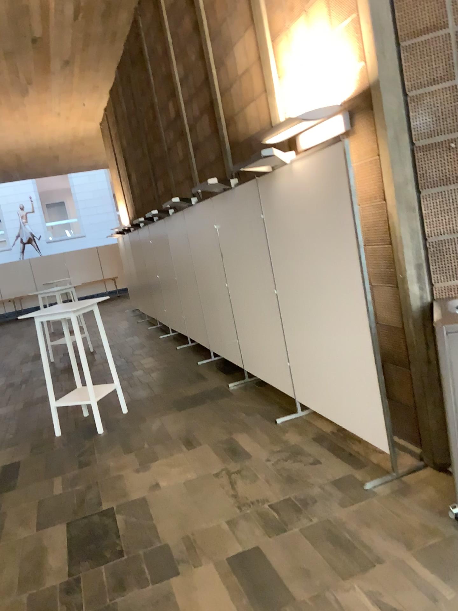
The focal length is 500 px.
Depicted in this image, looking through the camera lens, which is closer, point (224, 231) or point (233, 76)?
point (233, 76)

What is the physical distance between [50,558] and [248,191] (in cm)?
284

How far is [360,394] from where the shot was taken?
122 inches

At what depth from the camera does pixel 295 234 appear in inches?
134

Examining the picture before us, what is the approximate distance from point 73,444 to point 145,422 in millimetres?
641

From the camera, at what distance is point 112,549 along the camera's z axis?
274 centimetres

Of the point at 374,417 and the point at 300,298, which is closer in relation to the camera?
the point at 374,417

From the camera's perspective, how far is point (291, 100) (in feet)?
11.4

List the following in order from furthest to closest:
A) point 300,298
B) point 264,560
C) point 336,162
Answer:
point 300,298, point 336,162, point 264,560

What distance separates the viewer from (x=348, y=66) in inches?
114

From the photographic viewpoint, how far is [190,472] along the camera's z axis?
3463 millimetres

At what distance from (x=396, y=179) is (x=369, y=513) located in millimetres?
1776

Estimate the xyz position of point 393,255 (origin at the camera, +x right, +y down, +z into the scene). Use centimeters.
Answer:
(96, -25, 291)

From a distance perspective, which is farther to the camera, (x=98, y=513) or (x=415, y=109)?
(x=98, y=513)

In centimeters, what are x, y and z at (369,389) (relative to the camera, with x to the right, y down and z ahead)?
(84, 53, 297)

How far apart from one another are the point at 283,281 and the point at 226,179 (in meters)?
1.07

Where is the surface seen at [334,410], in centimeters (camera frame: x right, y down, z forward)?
(74, 78, 350)

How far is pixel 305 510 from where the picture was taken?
2.75m

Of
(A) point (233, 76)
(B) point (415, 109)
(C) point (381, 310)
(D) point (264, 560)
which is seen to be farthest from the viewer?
(A) point (233, 76)

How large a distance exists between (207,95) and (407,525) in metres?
4.13

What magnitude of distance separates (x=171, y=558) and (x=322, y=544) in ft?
2.50

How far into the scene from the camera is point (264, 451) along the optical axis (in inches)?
141

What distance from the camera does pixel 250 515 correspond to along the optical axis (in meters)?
2.81
